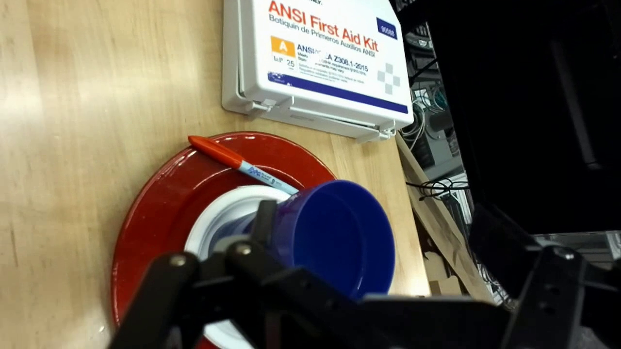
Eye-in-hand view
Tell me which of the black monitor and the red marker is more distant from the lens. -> the black monitor
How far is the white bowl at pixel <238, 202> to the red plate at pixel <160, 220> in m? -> 0.071 meters
